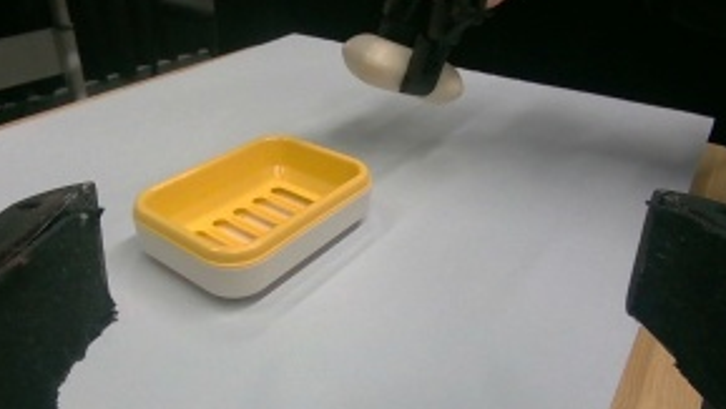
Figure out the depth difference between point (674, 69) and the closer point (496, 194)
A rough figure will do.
0.22 m

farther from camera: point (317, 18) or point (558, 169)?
point (317, 18)

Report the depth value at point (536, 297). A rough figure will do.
0.30 m

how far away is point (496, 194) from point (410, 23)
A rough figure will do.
0.14 m

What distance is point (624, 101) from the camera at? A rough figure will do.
0.57 m

